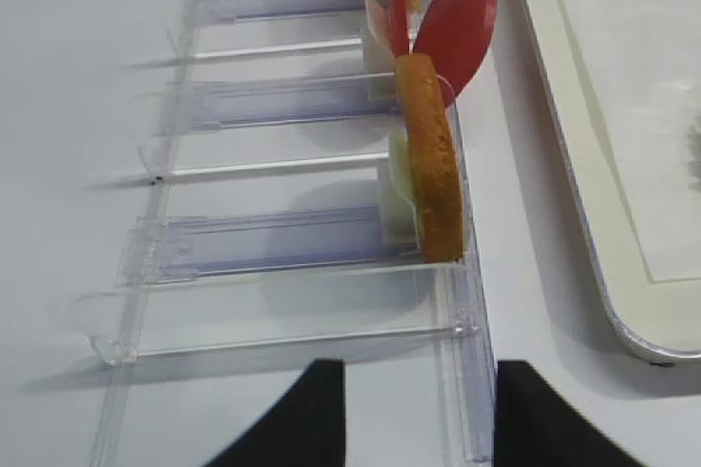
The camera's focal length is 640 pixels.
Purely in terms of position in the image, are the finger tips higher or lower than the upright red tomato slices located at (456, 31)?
lower
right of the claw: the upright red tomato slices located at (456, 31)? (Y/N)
Y
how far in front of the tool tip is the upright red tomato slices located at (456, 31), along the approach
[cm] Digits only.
27.6
